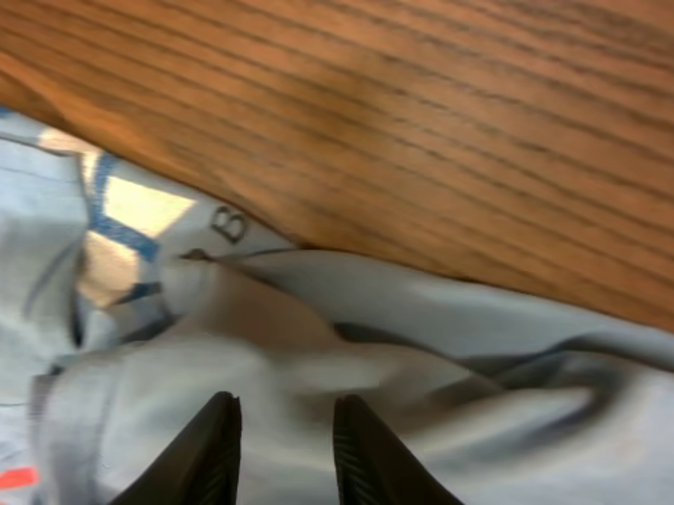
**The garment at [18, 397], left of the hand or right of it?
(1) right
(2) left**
2

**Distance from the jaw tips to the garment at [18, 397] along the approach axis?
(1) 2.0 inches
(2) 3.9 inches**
1

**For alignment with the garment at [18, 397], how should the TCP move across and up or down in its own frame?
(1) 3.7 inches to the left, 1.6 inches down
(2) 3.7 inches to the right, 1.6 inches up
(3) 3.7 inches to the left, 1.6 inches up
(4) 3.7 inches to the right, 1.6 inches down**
1

